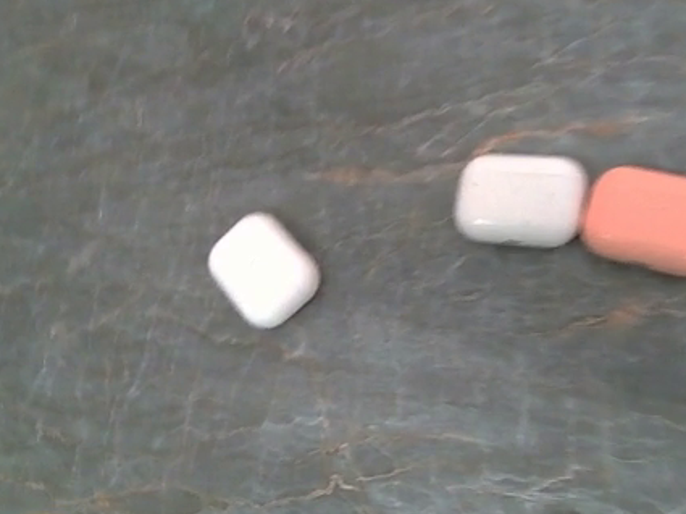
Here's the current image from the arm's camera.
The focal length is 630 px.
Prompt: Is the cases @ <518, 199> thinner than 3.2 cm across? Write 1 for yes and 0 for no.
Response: 0

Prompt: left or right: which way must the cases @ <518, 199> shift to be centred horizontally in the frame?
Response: left

